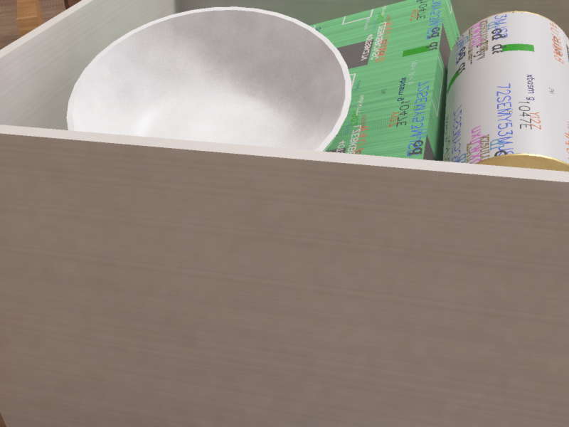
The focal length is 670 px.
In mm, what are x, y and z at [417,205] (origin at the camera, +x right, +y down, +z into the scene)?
(45, -3, 229)

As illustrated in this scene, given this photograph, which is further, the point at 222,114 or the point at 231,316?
the point at 222,114

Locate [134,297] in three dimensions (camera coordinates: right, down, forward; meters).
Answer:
(-0.064, 0.036, 0.289)

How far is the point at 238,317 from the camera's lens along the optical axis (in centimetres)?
28.0

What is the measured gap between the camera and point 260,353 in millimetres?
289

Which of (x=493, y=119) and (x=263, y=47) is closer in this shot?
(x=493, y=119)

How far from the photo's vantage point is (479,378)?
0.27 m

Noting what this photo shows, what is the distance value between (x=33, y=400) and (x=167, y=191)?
6.64 inches

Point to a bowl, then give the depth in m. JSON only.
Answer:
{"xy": [217, 82], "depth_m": 0.396}

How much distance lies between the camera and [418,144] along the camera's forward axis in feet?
1.06

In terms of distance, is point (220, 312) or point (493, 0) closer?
point (220, 312)

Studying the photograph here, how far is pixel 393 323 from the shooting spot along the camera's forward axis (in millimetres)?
261

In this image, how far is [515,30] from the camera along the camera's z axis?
0.34 metres

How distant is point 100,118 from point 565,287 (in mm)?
246

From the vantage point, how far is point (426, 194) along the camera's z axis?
226 mm

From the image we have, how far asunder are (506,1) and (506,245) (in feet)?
0.96

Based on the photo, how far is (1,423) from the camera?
0.42m

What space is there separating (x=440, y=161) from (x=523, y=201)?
2.9cm
